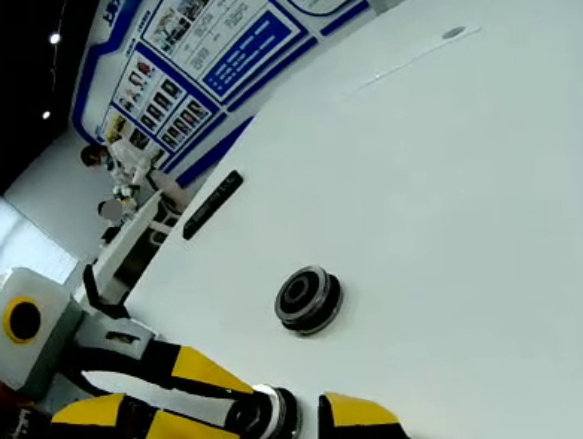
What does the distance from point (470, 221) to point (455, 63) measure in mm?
236

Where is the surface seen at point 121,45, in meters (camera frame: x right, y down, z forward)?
(-1.538, -1.768, 2.429)

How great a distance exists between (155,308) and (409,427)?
0.415m

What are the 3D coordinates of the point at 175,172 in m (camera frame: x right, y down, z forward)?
(-1.434, -0.611, 3.744)

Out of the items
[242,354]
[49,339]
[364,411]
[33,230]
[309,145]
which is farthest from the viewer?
[33,230]

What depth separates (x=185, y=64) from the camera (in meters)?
2.485

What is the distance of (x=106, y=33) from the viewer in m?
2.328

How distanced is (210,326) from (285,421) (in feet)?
0.540

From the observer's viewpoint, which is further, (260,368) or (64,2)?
(64,2)

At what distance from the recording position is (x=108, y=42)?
7.925ft

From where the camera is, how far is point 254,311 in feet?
0.816

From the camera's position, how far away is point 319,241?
255mm

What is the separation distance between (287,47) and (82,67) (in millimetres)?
2410

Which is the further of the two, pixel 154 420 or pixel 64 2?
pixel 64 2

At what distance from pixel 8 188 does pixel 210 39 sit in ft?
11.316

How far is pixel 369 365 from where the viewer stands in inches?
5.63

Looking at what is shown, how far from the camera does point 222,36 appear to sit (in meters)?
2.196

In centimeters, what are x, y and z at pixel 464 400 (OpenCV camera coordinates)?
(7.3, 6.7, 9.7)

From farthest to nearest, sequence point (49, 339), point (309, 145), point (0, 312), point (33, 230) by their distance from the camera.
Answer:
point (33, 230) > point (309, 145) > point (49, 339) > point (0, 312)

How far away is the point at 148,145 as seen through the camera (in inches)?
137.47

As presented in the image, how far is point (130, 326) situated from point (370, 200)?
19.5cm

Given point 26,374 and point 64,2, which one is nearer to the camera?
point 26,374

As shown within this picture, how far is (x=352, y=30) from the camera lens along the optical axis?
191.8 centimetres
